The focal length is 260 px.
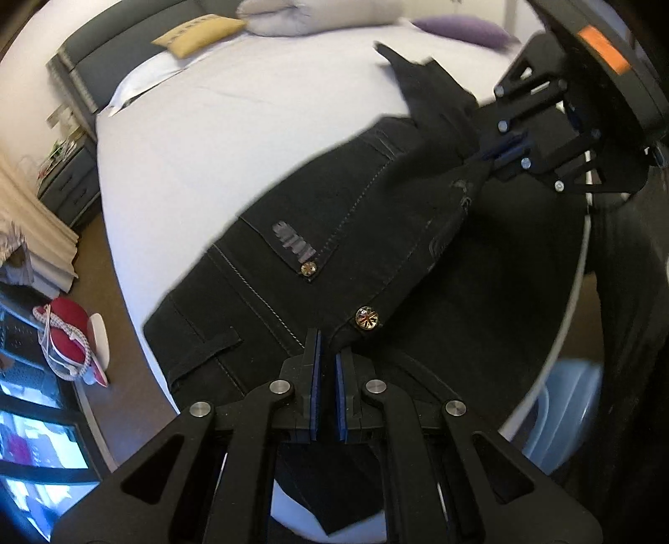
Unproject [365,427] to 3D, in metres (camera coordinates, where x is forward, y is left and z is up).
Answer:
(0.061, -0.010, -0.043)

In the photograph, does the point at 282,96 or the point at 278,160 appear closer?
the point at 278,160

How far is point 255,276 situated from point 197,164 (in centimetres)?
25.8

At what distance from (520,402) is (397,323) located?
10.5 centimetres

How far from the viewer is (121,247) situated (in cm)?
26.1

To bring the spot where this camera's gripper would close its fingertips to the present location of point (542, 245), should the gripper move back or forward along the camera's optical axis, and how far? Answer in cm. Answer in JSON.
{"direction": "forward", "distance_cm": 3.0}

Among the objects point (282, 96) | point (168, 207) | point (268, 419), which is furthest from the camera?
point (282, 96)

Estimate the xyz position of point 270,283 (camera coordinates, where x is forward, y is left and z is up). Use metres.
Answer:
(0.153, 0.034, -0.007)

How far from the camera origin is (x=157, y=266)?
235 mm

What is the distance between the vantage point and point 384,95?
33.8cm

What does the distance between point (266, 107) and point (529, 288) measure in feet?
1.431

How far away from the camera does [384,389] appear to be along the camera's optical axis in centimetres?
7.3

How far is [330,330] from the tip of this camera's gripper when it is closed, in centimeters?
0.8

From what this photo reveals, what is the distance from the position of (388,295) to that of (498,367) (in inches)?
3.52

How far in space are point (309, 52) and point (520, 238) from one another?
0.708m

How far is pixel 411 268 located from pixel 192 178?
302 mm

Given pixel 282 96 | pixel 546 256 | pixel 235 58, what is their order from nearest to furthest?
pixel 546 256, pixel 282 96, pixel 235 58

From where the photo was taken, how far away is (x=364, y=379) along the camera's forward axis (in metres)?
0.083

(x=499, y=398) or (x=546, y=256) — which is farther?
(x=546, y=256)

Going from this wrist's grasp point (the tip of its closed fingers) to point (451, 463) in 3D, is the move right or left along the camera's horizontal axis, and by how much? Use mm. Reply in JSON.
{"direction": "right", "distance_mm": 31}

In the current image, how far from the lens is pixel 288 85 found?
1.319 ft

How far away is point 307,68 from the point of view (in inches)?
17.57

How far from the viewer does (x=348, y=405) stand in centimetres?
6.9

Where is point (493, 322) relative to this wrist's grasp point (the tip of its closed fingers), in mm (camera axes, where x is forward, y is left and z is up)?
(11, -108, 2)

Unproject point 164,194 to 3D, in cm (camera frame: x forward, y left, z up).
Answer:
(29.2, 22.2, 10.5)

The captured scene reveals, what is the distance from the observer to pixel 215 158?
1.009 ft

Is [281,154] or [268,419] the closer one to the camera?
[268,419]
